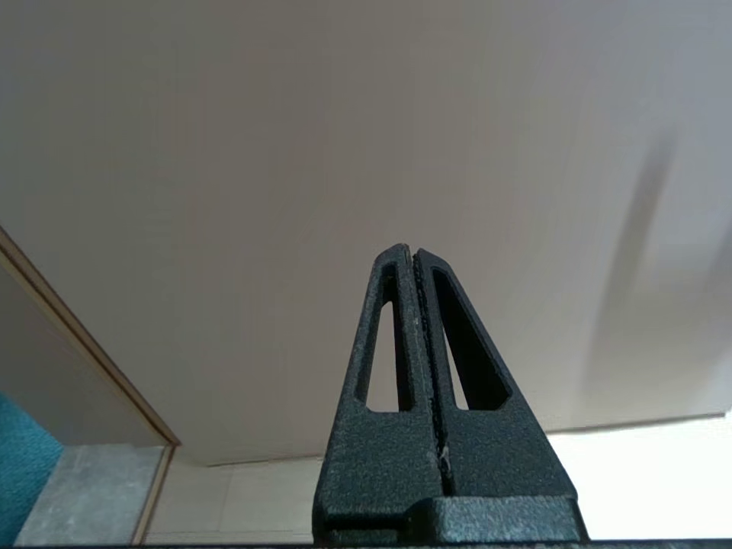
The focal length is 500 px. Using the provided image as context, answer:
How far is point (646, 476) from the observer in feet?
2.534

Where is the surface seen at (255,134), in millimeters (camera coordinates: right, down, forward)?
(-108, -136, 488)

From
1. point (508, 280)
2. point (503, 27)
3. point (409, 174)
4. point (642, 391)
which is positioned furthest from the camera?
point (642, 391)

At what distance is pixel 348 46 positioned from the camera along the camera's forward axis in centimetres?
43.5

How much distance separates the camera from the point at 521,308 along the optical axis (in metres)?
0.650

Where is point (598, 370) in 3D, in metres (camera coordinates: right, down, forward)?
(0.346, 0.144, 0.739)

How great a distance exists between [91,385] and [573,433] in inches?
31.85

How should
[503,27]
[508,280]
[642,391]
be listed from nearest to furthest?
1. [503,27]
2. [508,280]
3. [642,391]

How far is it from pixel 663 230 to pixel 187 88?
1.737ft

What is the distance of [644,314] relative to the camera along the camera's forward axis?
25.94 inches

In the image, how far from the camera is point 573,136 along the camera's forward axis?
0.491 meters

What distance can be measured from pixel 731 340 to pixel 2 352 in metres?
1.095

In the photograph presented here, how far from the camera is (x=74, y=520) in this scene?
2.861 feet

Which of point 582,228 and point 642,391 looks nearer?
point 582,228

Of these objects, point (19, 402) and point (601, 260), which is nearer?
point (601, 260)

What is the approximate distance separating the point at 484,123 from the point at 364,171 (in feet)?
0.418

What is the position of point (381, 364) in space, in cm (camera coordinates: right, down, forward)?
(2.2, 13.0, 71.1)

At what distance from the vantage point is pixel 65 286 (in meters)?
0.620

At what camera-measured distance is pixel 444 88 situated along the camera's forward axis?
46.0cm

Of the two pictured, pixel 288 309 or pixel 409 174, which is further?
pixel 288 309

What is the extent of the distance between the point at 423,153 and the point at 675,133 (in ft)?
0.814

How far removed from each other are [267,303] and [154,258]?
14.5 cm

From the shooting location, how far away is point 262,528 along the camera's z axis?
0.823 metres
